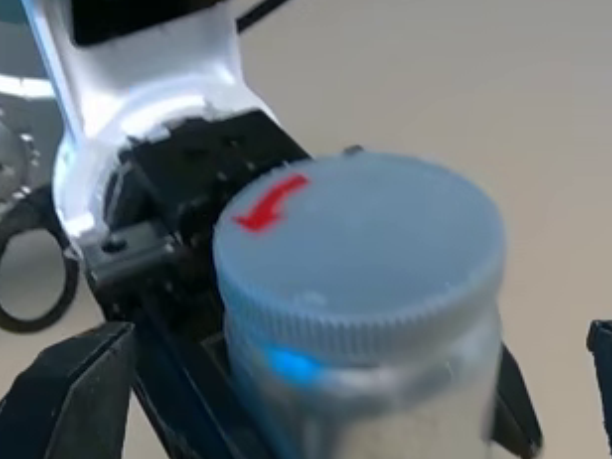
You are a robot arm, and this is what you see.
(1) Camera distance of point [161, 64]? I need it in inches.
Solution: 7.6
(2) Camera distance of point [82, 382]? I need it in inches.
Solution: 4.0
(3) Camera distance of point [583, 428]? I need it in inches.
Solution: 13.4
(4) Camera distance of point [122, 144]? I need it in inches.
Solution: 7.6
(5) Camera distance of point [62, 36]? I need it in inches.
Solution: 6.8
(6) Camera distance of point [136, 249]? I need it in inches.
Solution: 6.8
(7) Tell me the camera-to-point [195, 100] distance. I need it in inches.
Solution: 8.0
